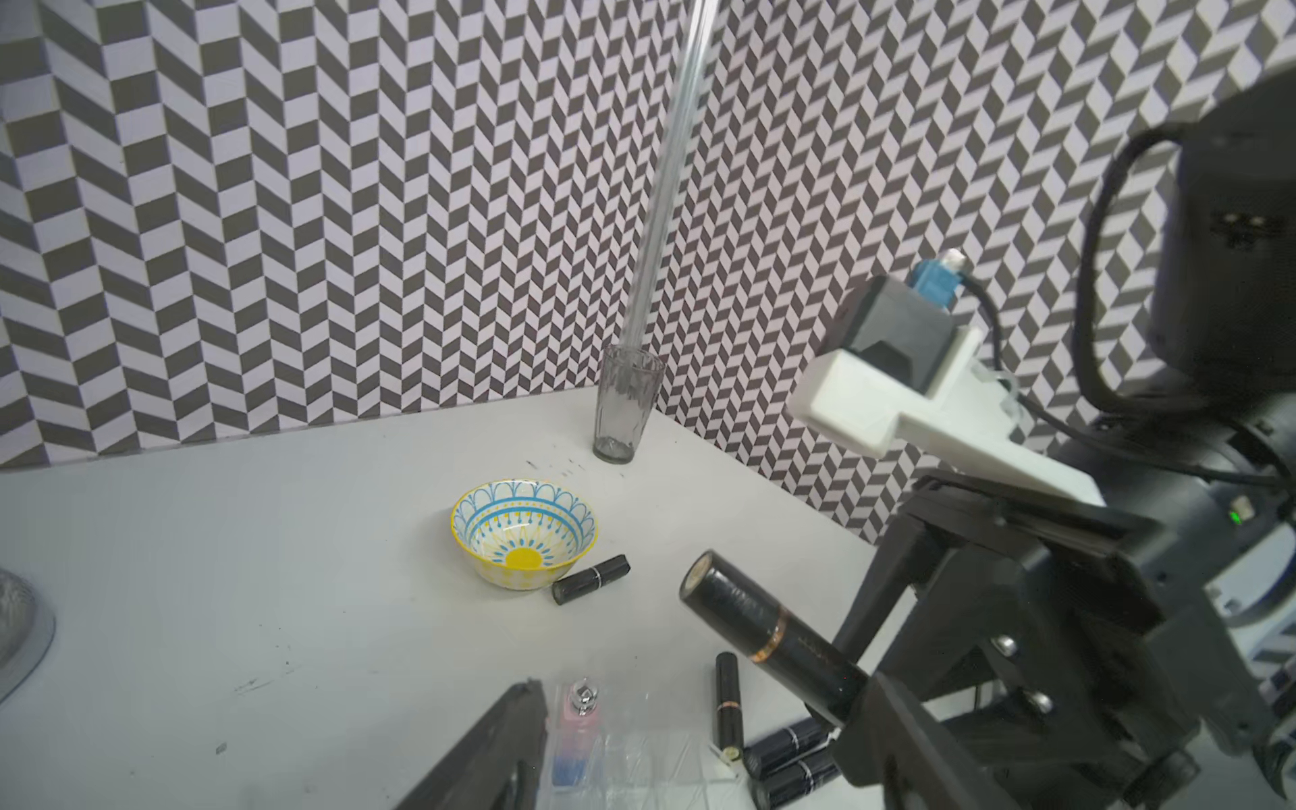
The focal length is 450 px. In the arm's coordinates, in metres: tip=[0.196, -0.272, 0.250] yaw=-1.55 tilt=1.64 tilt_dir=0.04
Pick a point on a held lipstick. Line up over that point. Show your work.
Held lipstick: pixel (765, 632)
Spot straight below the gripper: below the image
Error right in the image ≈ 0.026 m
Error up in the image ≈ 0.032 m
Image right, in the arm's axes = (cos(yaw), sin(yaw)) = (cos(-1.55), sin(-1.55)) = (0.021, -1.000)
Image up, in the arm's axes = (-sin(yaw), cos(yaw)) = (1.000, 0.021)
Move = error right × image right + error up × image up = 0.026 × (0.021, -1.000) + 0.032 × (1.000, 0.021) = (0.033, -0.025) m
New position = tip + move = (0.196, -0.272) + (0.033, -0.025) = (0.229, -0.297) m
Length of the move = √(0.033² + (-0.025)²) = 0.041 m
Lined up before the move (within 0.02 m)? 0.041 ≥ 0.02, so no
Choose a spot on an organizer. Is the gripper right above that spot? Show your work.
Organizer: pixel (652, 765)
Spot straight below the gripper: below the image
Error right in the image ≈ 0.046 m
Error up in the image ≈ 0.137 m
Image right, in the arm's axes = (cos(yaw), sin(yaw)) = (cos(-1.55), sin(-1.55)) = (0.021, -1.000)
Image up, in the arm's axes = (-sin(yaw), cos(yaw)) = (1.000, 0.021)
Move = error right × image right + error up × image up = 0.046 × (0.021, -1.000) + 0.137 × (1.000, 0.021) = (0.138, -0.043) m
New position = tip + move = (0.196, -0.272) + (0.138, -0.043) = (0.334, -0.315) m
Length of the move = √(0.138² + (-0.043)²) = 0.145 m
Lined up (within 0.02 m)? 0.145 ≥ 0.02, so no
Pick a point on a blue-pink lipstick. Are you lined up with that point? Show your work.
Blue-pink lipstick: pixel (579, 730)
Spot straight below the gripper: below the image
Error right in the image ≈ -0.007 m
Error up in the image ≈ 0.148 m
Image right, in the arm's axes = (cos(yaw), sin(yaw)) = (cos(-1.55), sin(-1.55)) = (0.021, -1.000)
Image up, in the arm's axes = (-sin(yaw), cos(yaw)) = (1.000, 0.021)
Move = error right × image right + error up × image up = -0.007 × (0.021, -1.000) + 0.148 × (1.000, 0.021) = (0.148, 0.010) m
New position = tip + move = (0.196, -0.272) + (0.148, 0.010) = (0.344, -0.262) m
Length of the move = √(0.148² + 0.010²) = 0.148 m
Lined up (within 0.02 m)? 0.148 ≥ 0.02, so no
